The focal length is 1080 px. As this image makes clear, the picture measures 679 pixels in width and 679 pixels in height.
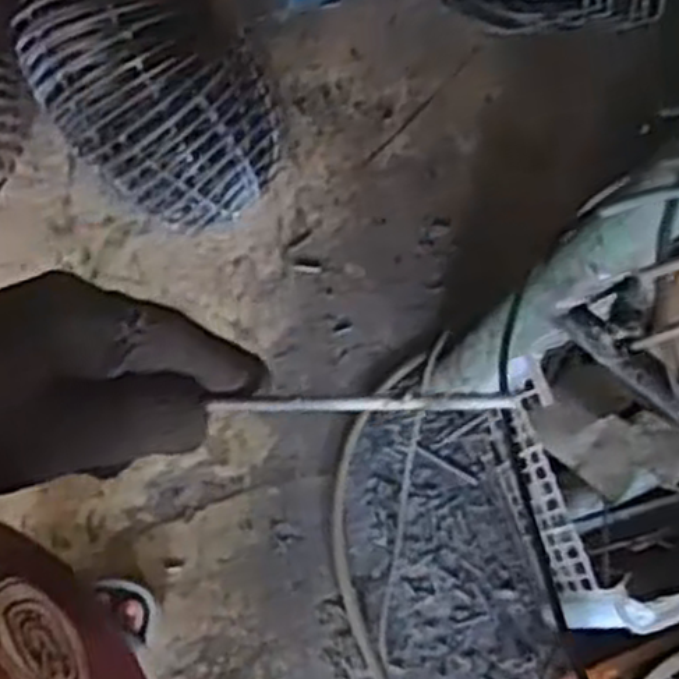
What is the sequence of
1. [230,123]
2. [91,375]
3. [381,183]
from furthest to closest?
[381,183] → [230,123] → [91,375]

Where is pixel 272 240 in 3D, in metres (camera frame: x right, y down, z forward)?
(-0.085, -0.126, 1.362)

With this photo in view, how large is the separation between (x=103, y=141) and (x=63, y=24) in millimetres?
160

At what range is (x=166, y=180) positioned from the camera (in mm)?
1256

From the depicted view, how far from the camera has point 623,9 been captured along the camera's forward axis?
1.409m

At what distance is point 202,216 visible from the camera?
4.287ft

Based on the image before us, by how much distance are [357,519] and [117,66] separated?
0.600m

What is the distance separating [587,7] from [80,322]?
1.189m

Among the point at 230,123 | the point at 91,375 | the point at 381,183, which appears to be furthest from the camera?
the point at 381,183

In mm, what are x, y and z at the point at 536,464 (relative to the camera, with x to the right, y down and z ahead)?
(204, 130, 1158)

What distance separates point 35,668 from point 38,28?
3.682 feet

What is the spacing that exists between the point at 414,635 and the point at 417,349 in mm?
330

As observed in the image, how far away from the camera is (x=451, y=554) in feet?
4.207

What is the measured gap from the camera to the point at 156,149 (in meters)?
1.236

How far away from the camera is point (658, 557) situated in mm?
1135

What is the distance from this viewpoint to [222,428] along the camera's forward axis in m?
1.294

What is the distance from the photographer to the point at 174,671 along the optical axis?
4.007ft

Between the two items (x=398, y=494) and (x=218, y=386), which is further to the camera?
(x=398, y=494)

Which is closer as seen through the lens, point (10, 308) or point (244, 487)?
point (10, 308)

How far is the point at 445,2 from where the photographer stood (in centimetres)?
145.2

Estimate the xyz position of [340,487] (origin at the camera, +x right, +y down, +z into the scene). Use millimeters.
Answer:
(1, 174, 1295)

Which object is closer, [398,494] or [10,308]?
[10,308]

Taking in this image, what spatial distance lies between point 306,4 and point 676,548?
829 millimetres
